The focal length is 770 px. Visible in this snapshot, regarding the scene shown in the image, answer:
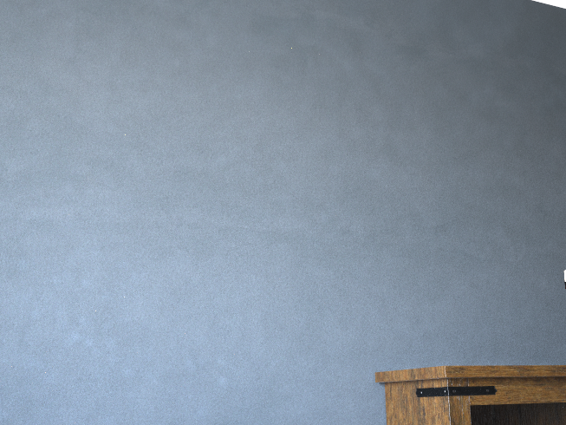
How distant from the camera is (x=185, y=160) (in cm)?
283

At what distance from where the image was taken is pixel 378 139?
321 centimetres

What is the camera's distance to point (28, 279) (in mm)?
2500

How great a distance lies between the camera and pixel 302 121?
3.08 meters

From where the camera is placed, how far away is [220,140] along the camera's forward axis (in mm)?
2910

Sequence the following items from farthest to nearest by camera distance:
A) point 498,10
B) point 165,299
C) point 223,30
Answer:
point 498,10
point 223,30
point 165,299

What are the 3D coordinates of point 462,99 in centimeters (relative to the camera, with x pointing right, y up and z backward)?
(80, 50, -346)

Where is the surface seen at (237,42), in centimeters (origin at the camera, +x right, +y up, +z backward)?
(-18, 66, -304)

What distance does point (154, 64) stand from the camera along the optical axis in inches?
113

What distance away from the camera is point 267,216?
115 inches

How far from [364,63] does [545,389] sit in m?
1.50

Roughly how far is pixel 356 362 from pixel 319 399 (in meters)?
0.22

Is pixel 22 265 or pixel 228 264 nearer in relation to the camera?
pixel 22 265

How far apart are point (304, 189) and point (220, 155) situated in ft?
1.18

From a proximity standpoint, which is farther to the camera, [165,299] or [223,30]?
[223,30]

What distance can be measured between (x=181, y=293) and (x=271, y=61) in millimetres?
1011

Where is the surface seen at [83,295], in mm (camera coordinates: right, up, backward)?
(-666, -277, -2560)

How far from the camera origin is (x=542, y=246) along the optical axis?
3.45 meters

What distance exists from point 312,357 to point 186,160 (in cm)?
87

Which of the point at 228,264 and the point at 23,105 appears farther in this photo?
the point at 228,264

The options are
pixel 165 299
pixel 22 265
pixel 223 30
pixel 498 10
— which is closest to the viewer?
pixel 22 265

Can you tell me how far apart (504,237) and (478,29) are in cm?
98

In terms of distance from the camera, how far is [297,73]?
10.2ft
